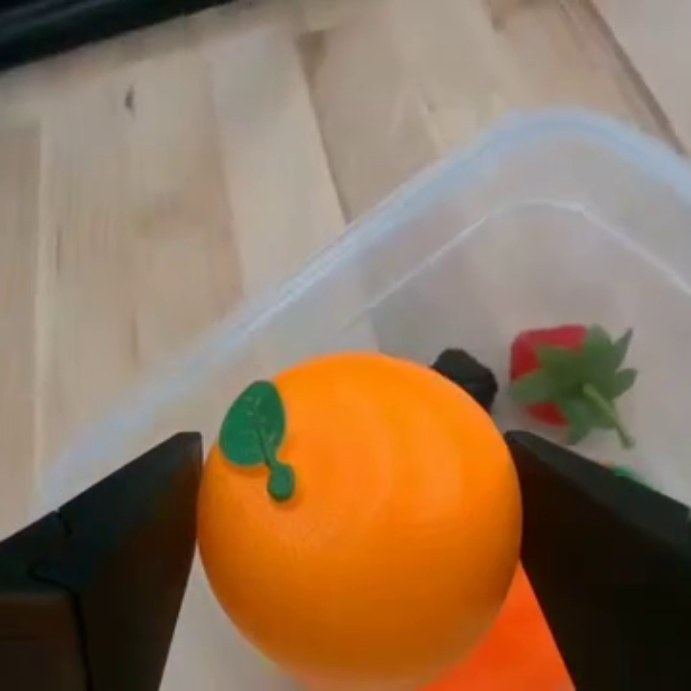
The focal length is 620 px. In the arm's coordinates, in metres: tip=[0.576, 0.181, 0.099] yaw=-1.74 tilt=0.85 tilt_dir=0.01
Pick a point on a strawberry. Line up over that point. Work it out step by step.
Strawberry: pixel (567, 377)
Where the gripper would land: (360, 455)
Gap right in the image ≈ 0.054 m
Gap up in the image ≈ 0.044 m
Image right, in the arm's axes = (cos(yaw), sin(yaw)) = (cos(-1.74), sin(-1.74)) = (-0.168, -0.986)
Image up, in the arm's axes = (-sin(yaw), cos(yaw)) = (0.986, -0.168)
Move = gap right · image right + gap up · image up = 0.054 · (-0.168, -0.986) + 0.044 · (0.986, -0.168) = (0.034, -0.061) m
Target = tip + move = (0.576, 0.181) + (0.034, -0.061) = (0.610, 0.120) m
Distance to move = √(0.034² + (-0.061)²) = 0.070 m
Lined up already (within 0.02 m)? 0.070 ≥ 0.02, so no
